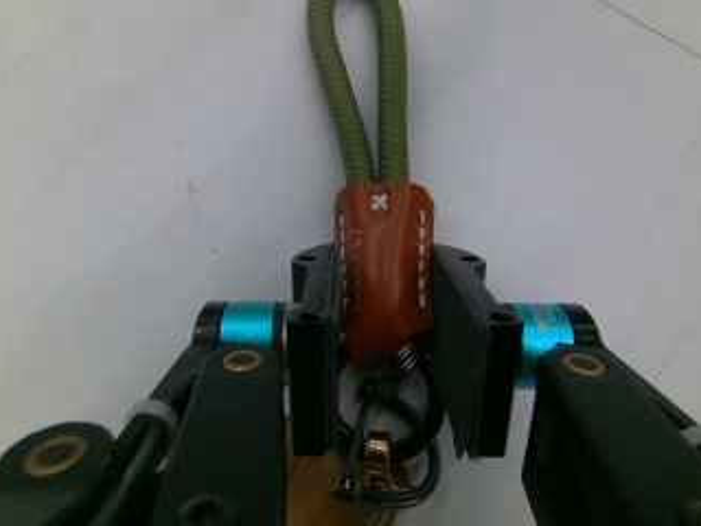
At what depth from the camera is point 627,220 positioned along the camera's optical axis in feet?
0.380

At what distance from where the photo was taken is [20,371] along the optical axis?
113 millimetres

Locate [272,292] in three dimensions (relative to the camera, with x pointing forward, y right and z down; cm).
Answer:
(11.5, -1.9, 0.7)

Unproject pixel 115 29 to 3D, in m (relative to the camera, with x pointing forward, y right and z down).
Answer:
(0.131, -0.066, -0.066)

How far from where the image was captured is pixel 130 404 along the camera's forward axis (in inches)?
4.35

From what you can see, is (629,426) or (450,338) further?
(450,338)

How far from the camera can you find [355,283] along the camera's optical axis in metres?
0.090

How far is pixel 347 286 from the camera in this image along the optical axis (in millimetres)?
91

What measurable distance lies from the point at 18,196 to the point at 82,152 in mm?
20

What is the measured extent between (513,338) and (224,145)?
3.44 inches

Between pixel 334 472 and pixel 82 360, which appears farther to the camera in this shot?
pixel 82 360

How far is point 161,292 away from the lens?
11.6 centimetres

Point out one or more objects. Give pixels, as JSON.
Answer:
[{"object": "green cord lanyard", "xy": [355, 90]}]

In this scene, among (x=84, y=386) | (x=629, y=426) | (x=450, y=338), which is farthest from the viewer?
(x=84, y=386)

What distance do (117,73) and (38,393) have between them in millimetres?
86

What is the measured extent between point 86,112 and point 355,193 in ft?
0.278

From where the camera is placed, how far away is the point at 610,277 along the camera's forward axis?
0.113m

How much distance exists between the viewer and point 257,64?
12.8cm
